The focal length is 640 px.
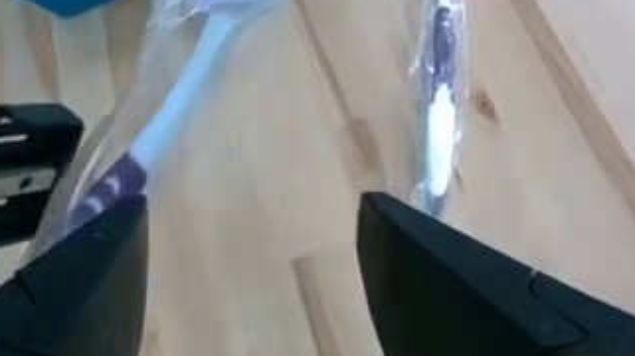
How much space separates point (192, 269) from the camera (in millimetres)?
380

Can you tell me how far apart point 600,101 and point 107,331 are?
32.0cm

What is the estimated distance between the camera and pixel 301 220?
0.371m

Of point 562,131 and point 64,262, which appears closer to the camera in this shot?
point 64,262

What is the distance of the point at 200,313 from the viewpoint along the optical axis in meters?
0.372

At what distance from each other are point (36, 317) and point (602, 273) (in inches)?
12.06

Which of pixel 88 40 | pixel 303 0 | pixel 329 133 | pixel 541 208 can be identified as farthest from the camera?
pixel 88 40

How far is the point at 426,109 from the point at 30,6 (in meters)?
0.326

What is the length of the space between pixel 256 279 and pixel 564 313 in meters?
0.305

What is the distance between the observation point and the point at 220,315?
1.207 ft

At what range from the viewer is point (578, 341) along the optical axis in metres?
0.067

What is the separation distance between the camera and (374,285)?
104mm

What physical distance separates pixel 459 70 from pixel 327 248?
12.1 cm

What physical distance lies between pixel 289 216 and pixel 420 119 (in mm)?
90

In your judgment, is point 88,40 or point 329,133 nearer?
point 329,133

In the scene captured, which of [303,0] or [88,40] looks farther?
[88,40]

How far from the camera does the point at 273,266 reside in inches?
14.49

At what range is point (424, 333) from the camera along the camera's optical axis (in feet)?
0.293

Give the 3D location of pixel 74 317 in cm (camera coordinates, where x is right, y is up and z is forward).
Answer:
(-2.5, -1.4, 6.4)

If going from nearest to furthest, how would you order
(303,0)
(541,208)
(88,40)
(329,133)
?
(541,208) → (329,133) → (303,0) → (88,40)

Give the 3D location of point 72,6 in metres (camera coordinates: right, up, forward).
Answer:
(-0.181, 0.126, 0.448)

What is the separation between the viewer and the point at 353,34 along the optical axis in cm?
39.5

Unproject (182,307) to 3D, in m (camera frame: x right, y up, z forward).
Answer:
(-0.079, -0.075, 0.376)
